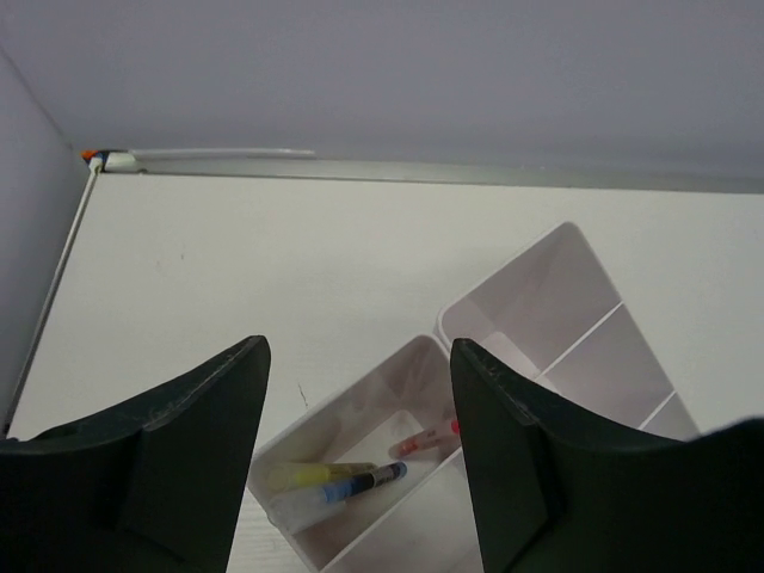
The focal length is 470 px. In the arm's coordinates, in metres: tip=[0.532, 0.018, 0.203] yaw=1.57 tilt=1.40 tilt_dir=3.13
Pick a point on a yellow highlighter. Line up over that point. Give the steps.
Yellow highlighter: at (313, 474)
Spot straight below the gripper: (358, 399)
Offset right in the image: about -0.020 m
Offset up in the image: about -0.026 m
Image right, in the arm's axes = (cos(yaw), sin(yaw)) = (cos(1.57), sin(1.57)) = (0.001, 1.000)
Image up, in the arm's axes = (-sin(yaw), cos(yaw)) = (-1.000, 0.001)
Move = offset right * image right + offset up * image up = -0.020 * (0.001, 1.000) + (-0.026) * (-1.000, 0.001) = (0.026, -0.020) m
Goal = tip + move = (0.532, 0.018) + (0.026, -0.020) = (0.558, -0.002) m
Length of the move = sqrt(0.026^2 + (-0.020)^2) = 0.033 m
Lined up to begin with (within 0.02 m)? 0.033 >= 0.02, so no
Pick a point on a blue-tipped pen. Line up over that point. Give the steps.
Blue-tipped pen: at (364, 482)
Spot straight below the gripper: (358, 399)
Offset right in the image: about 0.005 m
Offset up in the image: about -0.022 m
Image right, in the arm's axes = (cos(yaw), sin(yaw)) = (cos(1.57), sin(1.57)) = (0.001, 1.000)
Image up, in the arm's axes = (-sin(yaw), cos(yaw)) = (-1.000, 0.001)
Move = offset right * image right + offset up * image up = 0.005 * (0.001, 1.000) + (-0.022) * (-1.000, 0.001) = (0.022, 0.005) m
Goal = tip + move = (0.532, 0.018) + (0.022, 0.005) = (0.554, 0.023) m
Length of the move = sqrt(0.022^2 + 0.005^2) = 0.023 m
Lined up to begin with (within 0.02 m)? 0.023 >= 0.02, so no
